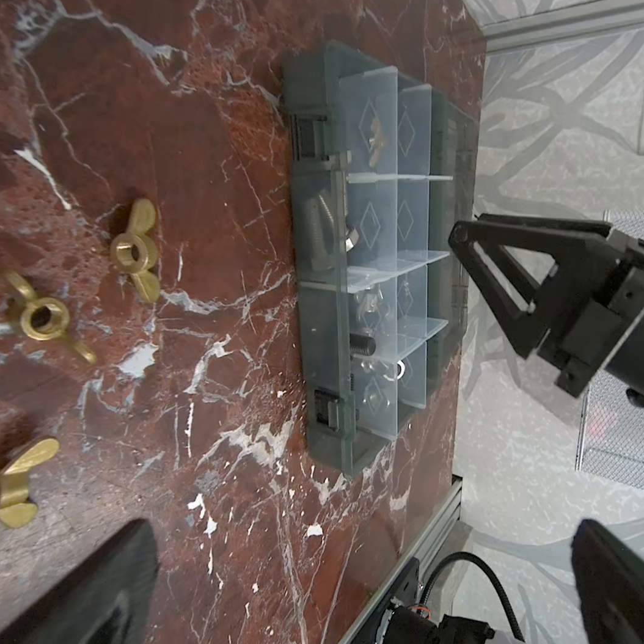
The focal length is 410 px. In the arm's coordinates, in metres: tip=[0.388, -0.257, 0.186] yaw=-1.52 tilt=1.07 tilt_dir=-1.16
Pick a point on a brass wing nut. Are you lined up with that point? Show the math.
Brass wing nut: at (5, 483)
Going straight down, the gripper lands at: (30, 403)
Gap right in the image ≈ -0.015 m
Gap up in the image ≈ -0.024 m
Image right, in the arm's axes = (cos(yaw), sin(yaw)) = (cos(-1.52), sin(-1.52)) = (0.051, -0.999)
Image up, in the arm's axes = (-sin(yaw), cos(yaw)) = (0.999, 0.051)
Move = gap right * image right + gap up * image up = -0.015 * (0.051, -0.999) + (-0.024) * (0.999, 0.051) = (-0.025, 0.014) m
Goal = tip + move = (0.388, -0.257) + (-0.025, 0.014) = (0.363, -0.243) m
Distance to move = sqrt((-0.025)^2 + 0.014^2) = 0.029 m
Lined up (within 0.02 m)? 0.029 >= 0.02, so no
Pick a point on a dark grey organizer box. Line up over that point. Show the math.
Dark grey organizer box: at (384, 154)
Going straight down, the gripper lands at: (30, 403)
Gap right in the image ≈ 0.221 m
Gap up in the image ≈ 0.127 m
Image right, in the arm's axes = (cos(yaw), sin(yaw)) = (cos(-1.52), sin(-1.52)) = (0.051, -0.999)
Image up, in the arm's axes = (-sin(yaw), cos(yaw)) = (0.999, 0.051)
Move = gap right * image right + gap up * image up = 0.221 * (0.051, -0.999) + 0.127 * (0.999, 0.051) = (0.138, -0.214) m
Goal = tip + move = (0.388, -0.257) + (0.138, -0.214) = (0.526, -0.471) m
Distance to move = sqrt(0.138^2 + (-0.214)^2) = 0.255 m
Lined up already (within 0.02 m)? 0.255 >= 0.02, so no
